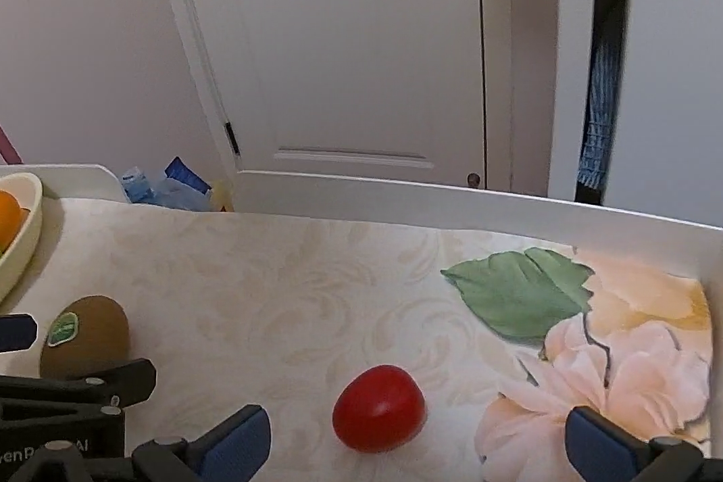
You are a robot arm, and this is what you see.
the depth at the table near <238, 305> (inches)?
9.8 in
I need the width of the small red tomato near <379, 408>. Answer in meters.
0.036 m
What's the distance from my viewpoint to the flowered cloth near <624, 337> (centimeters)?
20.8 cm
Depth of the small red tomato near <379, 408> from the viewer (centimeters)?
17.9 cm
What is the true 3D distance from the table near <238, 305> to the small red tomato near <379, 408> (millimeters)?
110 mm
